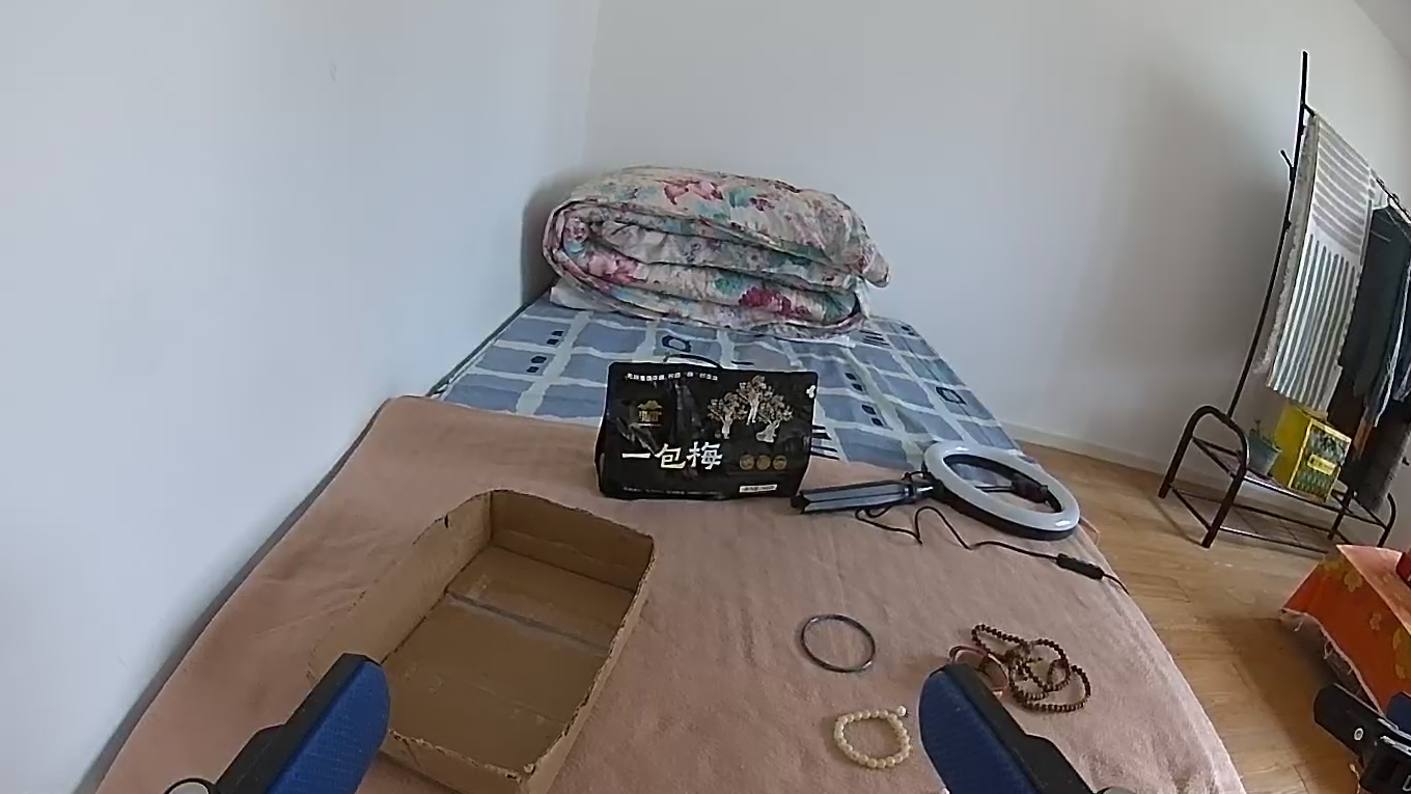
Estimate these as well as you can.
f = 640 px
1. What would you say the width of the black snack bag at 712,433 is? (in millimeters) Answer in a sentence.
From the image, the width of the black snack bag at 712,433 is estimated at 146 millimeters.
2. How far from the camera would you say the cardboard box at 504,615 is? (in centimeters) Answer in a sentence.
The cardboard box at 504,615 sits 50.9 centimeters from the camera.
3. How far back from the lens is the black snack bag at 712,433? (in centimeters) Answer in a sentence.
The camera sees the black snack bag at 712,433 at a depth of 69.4 centimeters.
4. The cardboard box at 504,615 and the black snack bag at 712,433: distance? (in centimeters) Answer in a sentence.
As the crow flies, the cardboard box at 504,615 to the black snack bag at 712,433 is 31.0 centimeters.
